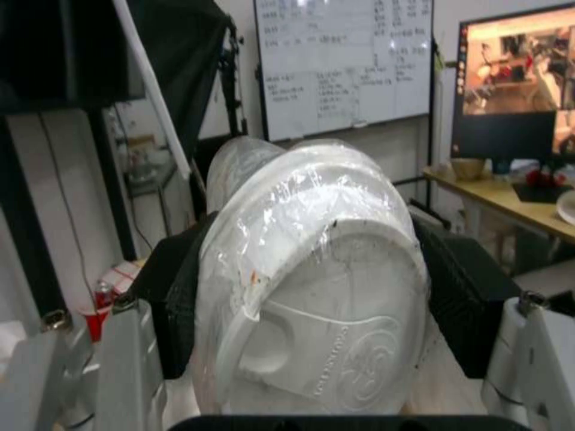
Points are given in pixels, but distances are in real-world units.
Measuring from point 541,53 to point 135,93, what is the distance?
138.7cm

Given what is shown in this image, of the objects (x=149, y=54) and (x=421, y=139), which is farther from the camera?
(x=421, y=139)

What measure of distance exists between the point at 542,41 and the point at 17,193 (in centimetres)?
146.4

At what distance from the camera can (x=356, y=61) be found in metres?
2.31

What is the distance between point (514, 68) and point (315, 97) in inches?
58.41

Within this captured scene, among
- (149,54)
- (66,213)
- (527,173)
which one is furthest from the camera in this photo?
(527,173)

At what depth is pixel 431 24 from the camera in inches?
92.70

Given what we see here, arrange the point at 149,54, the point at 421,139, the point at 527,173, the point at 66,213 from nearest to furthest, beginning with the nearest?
1. the point at 66,213
2. the point at 149,54
3. the point at 527,173
4. the point at 421,139

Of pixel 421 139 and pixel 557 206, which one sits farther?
pixel 421 139

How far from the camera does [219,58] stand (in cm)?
114.3

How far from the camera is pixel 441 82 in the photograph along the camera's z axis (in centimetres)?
248.8

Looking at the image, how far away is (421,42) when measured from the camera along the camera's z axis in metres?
2.38

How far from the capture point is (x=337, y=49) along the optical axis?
2.25 m

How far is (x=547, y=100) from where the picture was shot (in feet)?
3.05

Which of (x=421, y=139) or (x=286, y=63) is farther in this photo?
(x=421, y=139)

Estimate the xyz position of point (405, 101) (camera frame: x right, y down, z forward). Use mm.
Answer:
(1016, -728, 2483)

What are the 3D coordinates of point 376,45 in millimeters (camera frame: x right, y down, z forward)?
(713, -1013, 2307)

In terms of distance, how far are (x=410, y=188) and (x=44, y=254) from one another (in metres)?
2.86

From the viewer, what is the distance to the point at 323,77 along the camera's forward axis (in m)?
2.27

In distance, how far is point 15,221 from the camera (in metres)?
0.62

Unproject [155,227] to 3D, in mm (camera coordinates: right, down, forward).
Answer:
(-698, 54, 1516)

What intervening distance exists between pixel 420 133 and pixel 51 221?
290.6cm

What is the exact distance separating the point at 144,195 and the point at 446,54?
2.58m
